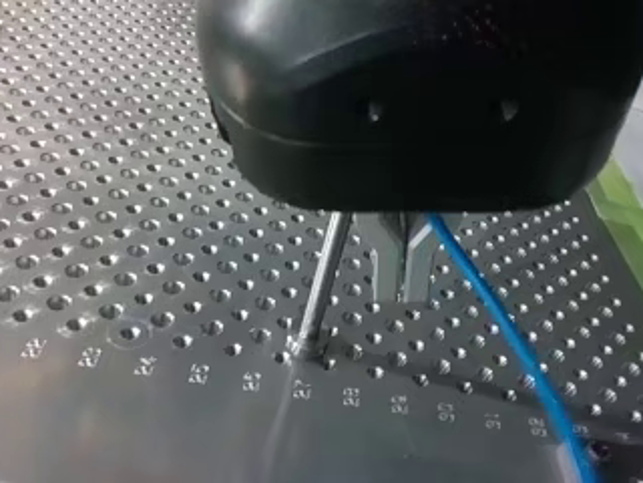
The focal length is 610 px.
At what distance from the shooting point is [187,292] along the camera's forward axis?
0.269 metres

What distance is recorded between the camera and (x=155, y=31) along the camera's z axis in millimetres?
487

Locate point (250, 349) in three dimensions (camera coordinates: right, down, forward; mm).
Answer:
(-29, 44, 250)

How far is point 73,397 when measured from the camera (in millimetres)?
217

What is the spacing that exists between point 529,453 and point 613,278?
15.6 cm

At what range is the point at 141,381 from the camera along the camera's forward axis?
227 millimetres

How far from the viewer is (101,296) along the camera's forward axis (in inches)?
10.10

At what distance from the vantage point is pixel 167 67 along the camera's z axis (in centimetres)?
44.0

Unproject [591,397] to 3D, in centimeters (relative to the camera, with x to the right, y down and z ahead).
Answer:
(12.2, 7.0, 26.8)

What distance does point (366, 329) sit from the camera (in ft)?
0.896

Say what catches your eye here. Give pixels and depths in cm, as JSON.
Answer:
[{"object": "post", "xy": [324, 276], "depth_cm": 23.3}]

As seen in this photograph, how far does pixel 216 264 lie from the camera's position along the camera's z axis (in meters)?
0.287

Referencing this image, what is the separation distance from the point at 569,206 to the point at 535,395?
0.617 ft

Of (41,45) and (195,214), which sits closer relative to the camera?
(195,214)

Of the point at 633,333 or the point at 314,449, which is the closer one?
the point at 314,449

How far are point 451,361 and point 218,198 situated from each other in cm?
14.9

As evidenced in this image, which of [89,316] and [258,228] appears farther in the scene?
[258,228]

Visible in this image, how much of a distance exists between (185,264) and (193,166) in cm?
8.3
